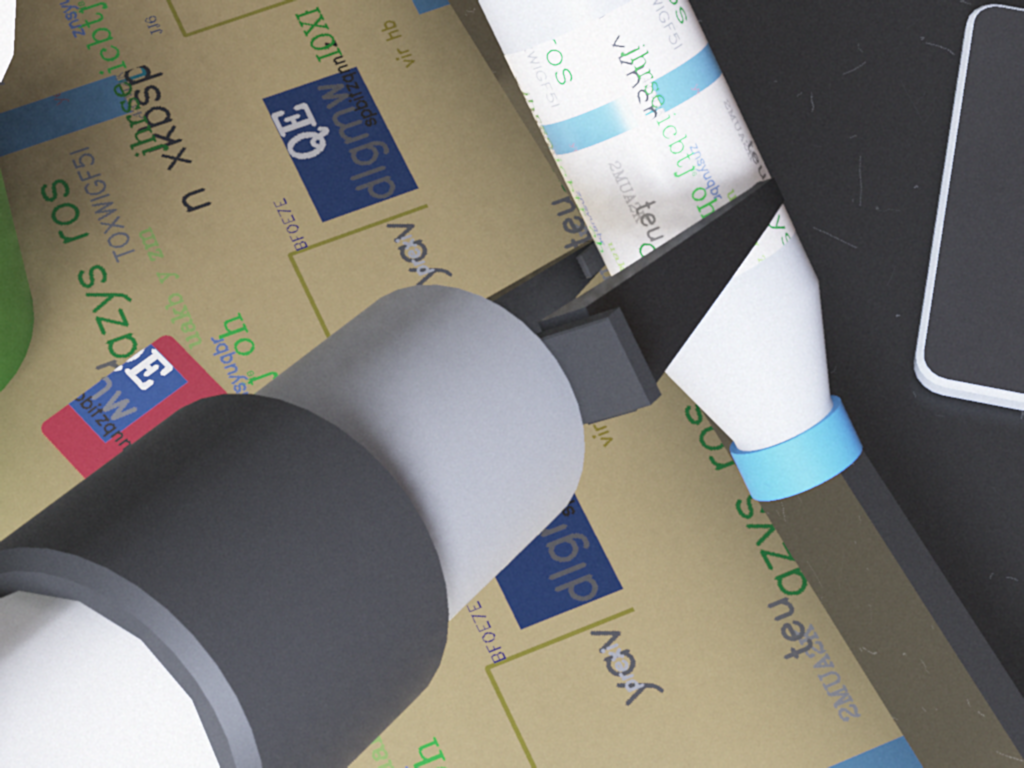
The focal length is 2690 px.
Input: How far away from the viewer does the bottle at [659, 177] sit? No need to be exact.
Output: Looks like 63 cm.
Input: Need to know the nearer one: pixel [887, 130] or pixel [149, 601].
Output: Pixel [149, 601] is nearer the lens.
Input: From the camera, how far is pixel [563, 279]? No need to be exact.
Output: Roughly 65 cm.
